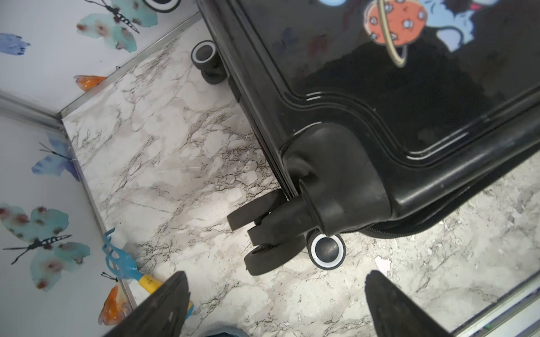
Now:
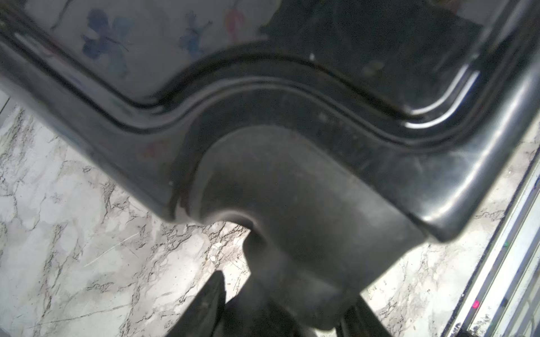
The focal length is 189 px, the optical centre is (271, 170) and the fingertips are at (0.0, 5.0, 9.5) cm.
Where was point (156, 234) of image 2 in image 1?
[211, 174]
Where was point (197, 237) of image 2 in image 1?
[238, 190]
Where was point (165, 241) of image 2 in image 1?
[215, 182]
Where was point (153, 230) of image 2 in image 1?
[211, 170]
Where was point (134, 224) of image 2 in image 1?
[200, 160]
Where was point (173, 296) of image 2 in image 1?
[204, 223]
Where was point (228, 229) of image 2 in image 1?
[262, 194]
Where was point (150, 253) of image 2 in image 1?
[202, 185]
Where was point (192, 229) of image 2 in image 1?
[237, 183]
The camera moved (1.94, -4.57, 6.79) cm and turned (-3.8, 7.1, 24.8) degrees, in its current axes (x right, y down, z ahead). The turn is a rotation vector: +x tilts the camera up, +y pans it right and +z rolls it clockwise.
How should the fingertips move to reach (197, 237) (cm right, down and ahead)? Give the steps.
In image 1: (238, 190)
Lens distortion: small, but non-square pixels can throw off triangulation
Depth ≈ 26.9 cm
Right of the camera ≈ -10.6 cm
Down from the camera ≈ 8.9 cm
Offset = (right, down, depth) − fingertips = (-10.6, 8.9, 26.9) − (0.0, 5.0, 9.5) = (-10.6, 3.9, 17.4) cm
Between the fingers? no
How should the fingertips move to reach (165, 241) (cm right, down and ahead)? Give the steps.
In image 1: (215, 182)
Lens distortion: small, but non-square pixels can throw off triangulation
Depth ≈ 27.0 cm
Right of the camera ≈ -15.2 cm
Down from the camera ≈ 9.5 cm
Offset = (right, down, depth) − fingertips = (-15.2, 9.5, 27.0) − (0.0, 5.0, 9.5) = (-15.2, 4.5, 17.5) cm
Between the fingers? no
